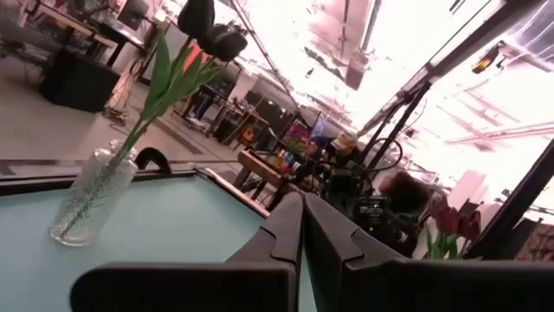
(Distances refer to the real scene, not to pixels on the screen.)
How far is the point at <87, 106> located from the point at <226, 33>? ~3.78 meters.
which one closer to camera, the point at <153, 98> or the point at <523, 63>? The point at <153, 98>.
hey which is further back, the point at <103, 39> or the point at <245, 240> The point at <103, 39>.
depth check: the point at <87, 106> vs the point at <226, 33>, which is farther The point at <87, 106>.
The point at <261, 38> is how far from the camera? ~5.49 meters.
How far off is the point at <261, 38> from the point at <103, 39>? ~2.90 meters.
Distance of the point at <245, 240> relative to the point at <523, 63>? ~3.66 meters.
